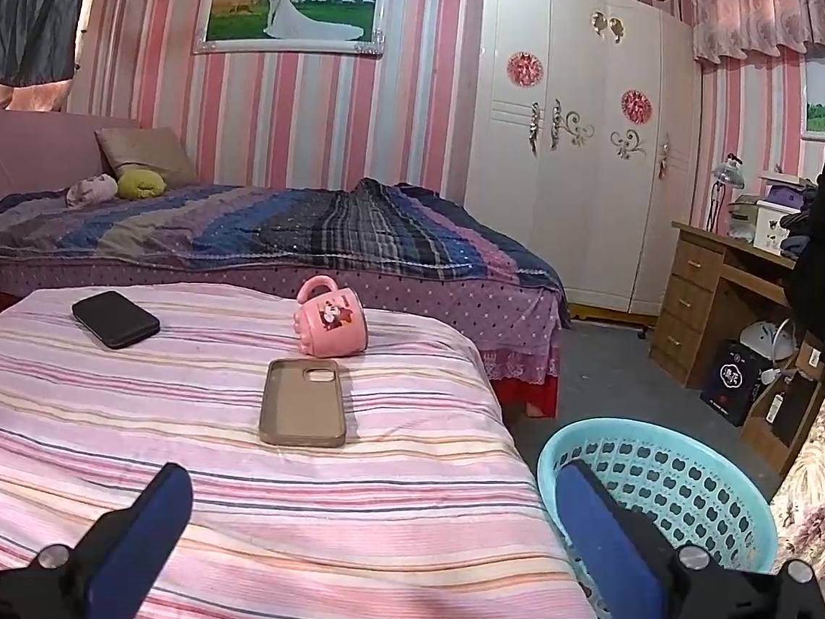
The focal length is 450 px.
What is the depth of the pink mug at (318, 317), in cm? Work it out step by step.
Real size ≈ 8.2 cm
Edge pixels: (293, 319), (363, 314)
Apparent size = √((363 − 293)² + (319 − 314)²) = 70 px
Depth = focal length × real size ÷ apparent size = 450 × 8.2 ÷ 70 = 52.7 cm
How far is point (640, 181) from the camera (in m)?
2.24
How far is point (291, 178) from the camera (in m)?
2.86
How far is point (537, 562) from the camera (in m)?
0.25
